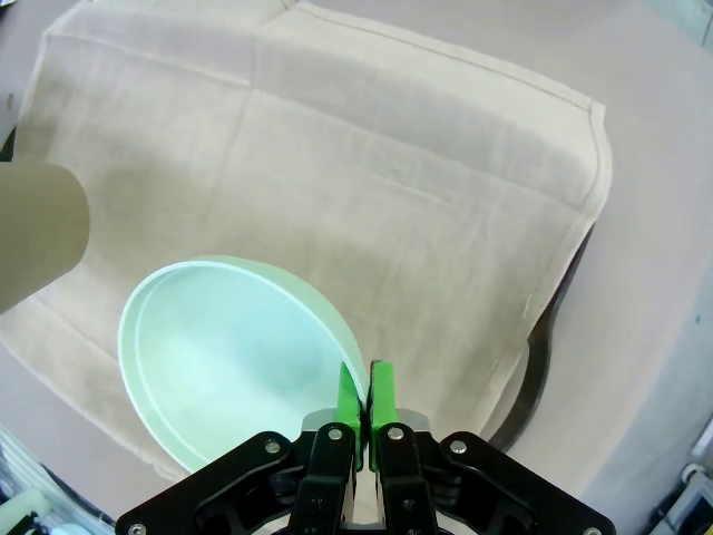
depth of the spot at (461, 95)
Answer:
approximately 20.2 cm
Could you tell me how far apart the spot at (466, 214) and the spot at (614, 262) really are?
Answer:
approximately 10.4 cm
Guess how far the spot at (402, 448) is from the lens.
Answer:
approximately 9.8 cm
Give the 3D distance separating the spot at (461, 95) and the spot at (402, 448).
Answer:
approximately 18.3 cm
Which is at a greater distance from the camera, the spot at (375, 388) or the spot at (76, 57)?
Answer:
the spot at (76, 57)
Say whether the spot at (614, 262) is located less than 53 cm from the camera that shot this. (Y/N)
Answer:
Y
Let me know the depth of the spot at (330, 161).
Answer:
approximately 22.5 cm
